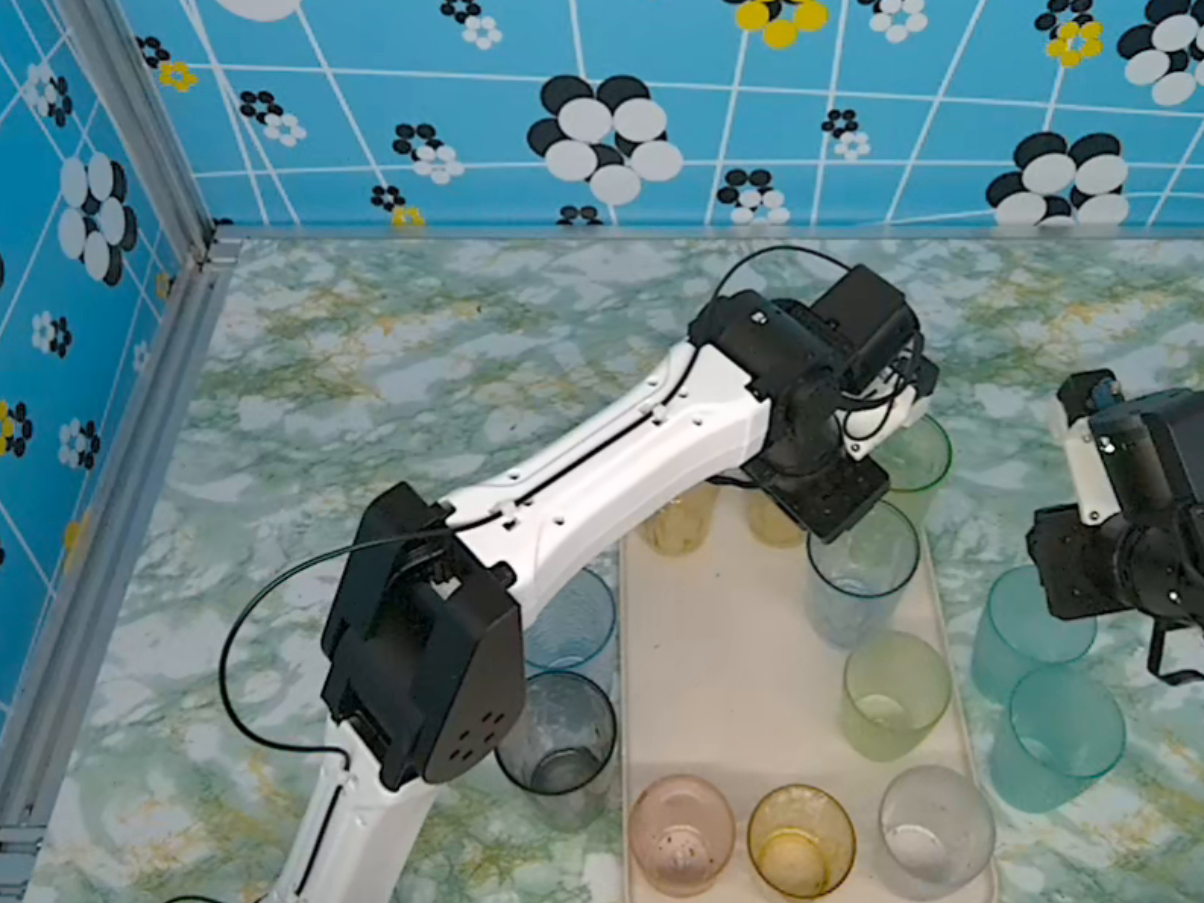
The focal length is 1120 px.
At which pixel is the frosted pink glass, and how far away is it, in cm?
(682, 829), 83.1 cm
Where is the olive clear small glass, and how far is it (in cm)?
(802, 844), 82.6 cm
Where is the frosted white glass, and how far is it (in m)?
(934, 836), 0.824 m
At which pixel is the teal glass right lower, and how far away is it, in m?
(1065, 730), 0.828 m
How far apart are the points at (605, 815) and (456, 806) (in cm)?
11.4
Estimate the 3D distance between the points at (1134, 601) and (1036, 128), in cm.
66.0
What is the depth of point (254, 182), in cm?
122.8
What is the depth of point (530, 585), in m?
0.516
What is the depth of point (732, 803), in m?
0.772
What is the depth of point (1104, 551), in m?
0.661
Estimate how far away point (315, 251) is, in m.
1.217
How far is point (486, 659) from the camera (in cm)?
49.8
